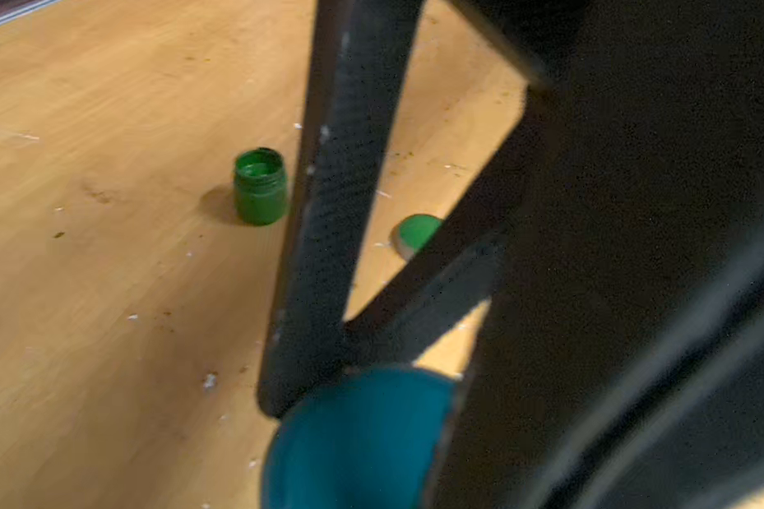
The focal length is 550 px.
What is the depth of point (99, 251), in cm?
31.6
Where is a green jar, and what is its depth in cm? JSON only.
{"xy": [259, 166], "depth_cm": 33.5}
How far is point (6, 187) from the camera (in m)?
0.348
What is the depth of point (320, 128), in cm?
7.4
